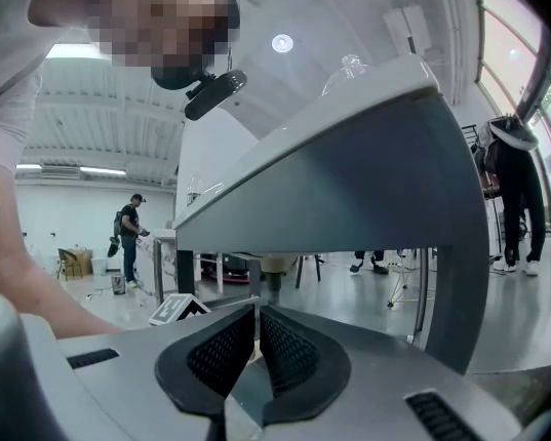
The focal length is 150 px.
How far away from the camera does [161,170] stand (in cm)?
331.6

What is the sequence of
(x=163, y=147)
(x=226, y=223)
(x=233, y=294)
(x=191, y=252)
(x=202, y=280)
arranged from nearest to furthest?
(x=226, y=223) < (x=191, y=252) < (x=233, y=294) < (x=202, y=280) < (x=163, y=147)

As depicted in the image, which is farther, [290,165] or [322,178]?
[290,165]

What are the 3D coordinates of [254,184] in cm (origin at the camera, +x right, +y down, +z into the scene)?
(-2.1, -3.8, 15.6)

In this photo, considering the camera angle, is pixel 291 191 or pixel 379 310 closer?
pixel 291 191

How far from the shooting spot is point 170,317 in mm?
160

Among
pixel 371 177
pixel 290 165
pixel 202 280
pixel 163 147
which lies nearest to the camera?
pixel 371 177

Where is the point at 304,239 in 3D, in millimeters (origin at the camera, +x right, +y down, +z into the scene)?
(21, 14, 111)

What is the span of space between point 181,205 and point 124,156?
271.4 cm

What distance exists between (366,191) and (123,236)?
3.175 meters

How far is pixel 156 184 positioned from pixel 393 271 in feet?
17.980

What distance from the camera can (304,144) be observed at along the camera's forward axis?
0.112 meters

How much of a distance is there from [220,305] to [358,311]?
730mm

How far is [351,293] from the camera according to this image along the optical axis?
1.028 meters

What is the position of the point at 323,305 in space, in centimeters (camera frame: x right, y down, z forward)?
(30.9, 52.1, 87.7)

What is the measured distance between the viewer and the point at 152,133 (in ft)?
7.334

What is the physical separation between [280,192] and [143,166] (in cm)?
438.6

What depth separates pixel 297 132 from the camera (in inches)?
4.57

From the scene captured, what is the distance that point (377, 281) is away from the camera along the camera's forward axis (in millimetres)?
1251

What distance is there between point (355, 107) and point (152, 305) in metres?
2.168

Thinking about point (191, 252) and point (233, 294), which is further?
point (233, 294)

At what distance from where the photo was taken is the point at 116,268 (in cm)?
288.5

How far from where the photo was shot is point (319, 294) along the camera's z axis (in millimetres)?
1067
